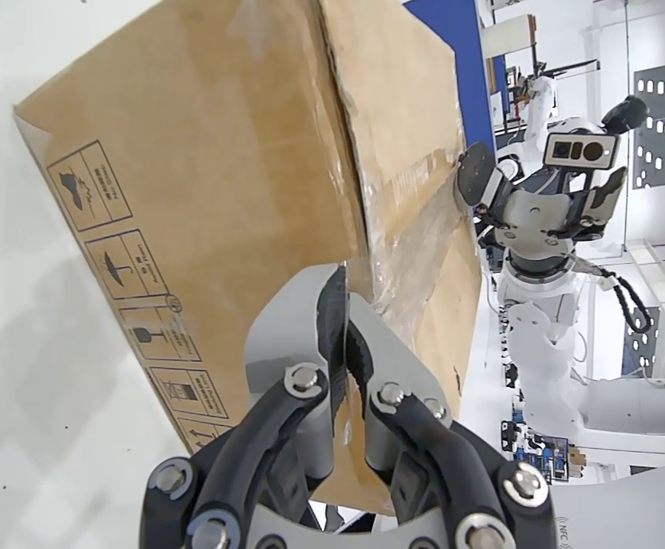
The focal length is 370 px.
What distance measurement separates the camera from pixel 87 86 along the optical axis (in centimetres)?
14.7

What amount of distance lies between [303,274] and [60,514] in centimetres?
17.5

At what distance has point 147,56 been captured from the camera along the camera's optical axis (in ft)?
0.429

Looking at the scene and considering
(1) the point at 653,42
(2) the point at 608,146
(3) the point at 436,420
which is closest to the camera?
(3) the point at 436,420

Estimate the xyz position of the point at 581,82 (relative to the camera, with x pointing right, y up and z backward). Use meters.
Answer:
(4.391, 3.412, -6.349)

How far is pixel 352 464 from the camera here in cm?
17.2

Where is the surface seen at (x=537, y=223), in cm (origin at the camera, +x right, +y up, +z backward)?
(19.2, 4.8, -33.9)

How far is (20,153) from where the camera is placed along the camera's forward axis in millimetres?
176

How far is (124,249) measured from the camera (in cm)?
17.9

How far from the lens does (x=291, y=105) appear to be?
0.120m

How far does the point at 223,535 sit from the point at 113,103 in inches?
6.12

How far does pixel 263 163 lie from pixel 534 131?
2557mm

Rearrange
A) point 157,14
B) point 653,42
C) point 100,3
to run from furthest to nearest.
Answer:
point 653,42 > point 100,3 > point 157,14

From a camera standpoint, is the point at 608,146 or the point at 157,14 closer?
the point at 157,14

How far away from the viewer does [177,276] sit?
0.170 meters

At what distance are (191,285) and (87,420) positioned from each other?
0.096m

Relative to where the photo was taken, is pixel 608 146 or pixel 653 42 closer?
pixel 608 146

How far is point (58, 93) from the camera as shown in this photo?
0.155m

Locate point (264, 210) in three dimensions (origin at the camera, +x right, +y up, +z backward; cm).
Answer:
(-2.5, 2.4, -13.9)

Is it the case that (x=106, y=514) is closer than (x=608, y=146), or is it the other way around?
(x=106, y=514)

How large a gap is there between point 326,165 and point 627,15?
9035mm

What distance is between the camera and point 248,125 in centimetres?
12.8

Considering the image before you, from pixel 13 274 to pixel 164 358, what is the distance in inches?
3.16
